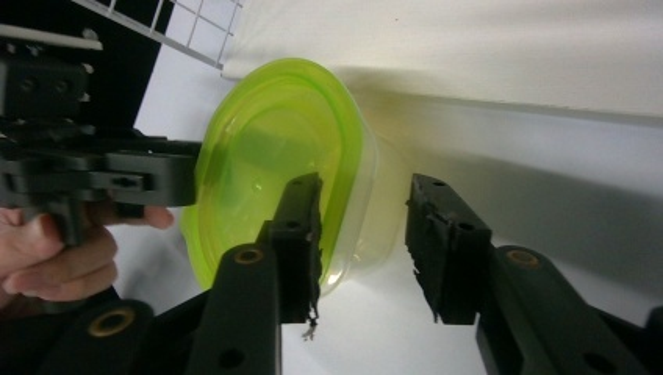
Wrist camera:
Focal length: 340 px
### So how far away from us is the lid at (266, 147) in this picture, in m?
Close to 0.142 metres.

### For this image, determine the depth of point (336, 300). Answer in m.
Depth: 0.173 metres.

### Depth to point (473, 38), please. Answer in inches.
5.4 inches or so.

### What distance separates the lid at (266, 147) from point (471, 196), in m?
I get 0.086 metres.

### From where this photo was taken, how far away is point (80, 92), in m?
0.220 metres or so.

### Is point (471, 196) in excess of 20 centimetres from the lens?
no

